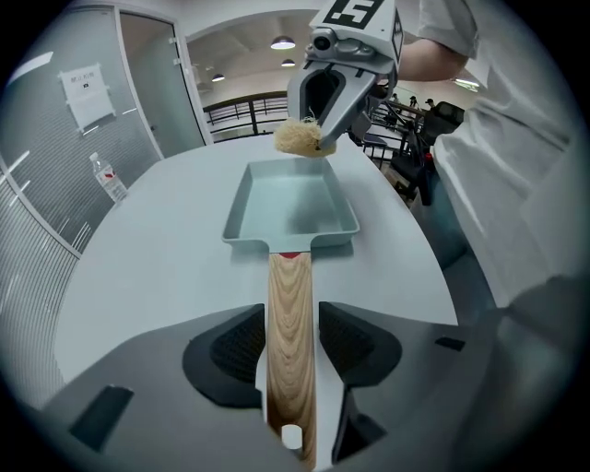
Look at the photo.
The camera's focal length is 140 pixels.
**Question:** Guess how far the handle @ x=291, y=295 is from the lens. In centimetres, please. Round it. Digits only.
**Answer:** 10

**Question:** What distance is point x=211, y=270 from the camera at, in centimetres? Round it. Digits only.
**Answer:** 16

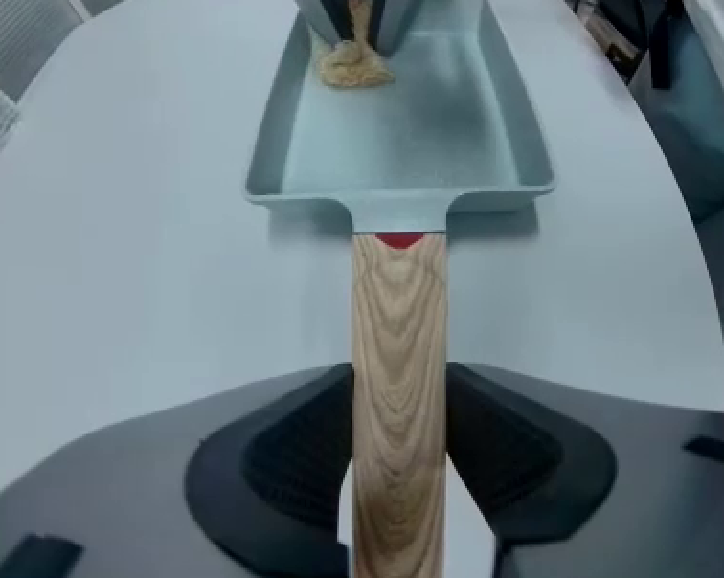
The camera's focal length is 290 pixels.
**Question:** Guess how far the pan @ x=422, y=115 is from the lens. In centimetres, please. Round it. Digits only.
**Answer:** 17

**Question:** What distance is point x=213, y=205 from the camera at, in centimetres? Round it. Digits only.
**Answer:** 18

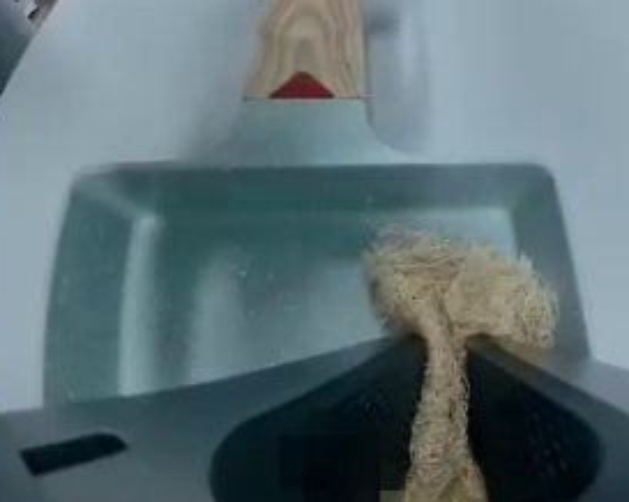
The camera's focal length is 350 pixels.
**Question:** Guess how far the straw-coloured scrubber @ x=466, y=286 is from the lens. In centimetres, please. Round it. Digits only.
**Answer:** 11

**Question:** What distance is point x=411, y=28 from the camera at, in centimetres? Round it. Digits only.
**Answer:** 15

